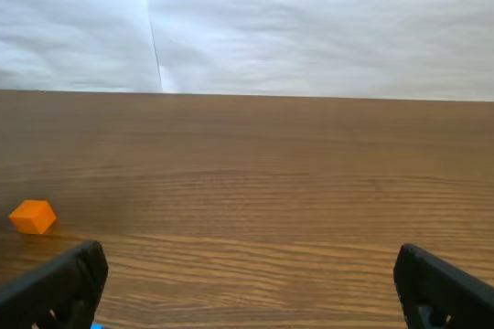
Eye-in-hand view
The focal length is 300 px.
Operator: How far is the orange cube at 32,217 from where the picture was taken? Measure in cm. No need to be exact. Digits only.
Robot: 31
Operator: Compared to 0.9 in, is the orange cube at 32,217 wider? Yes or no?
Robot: yes
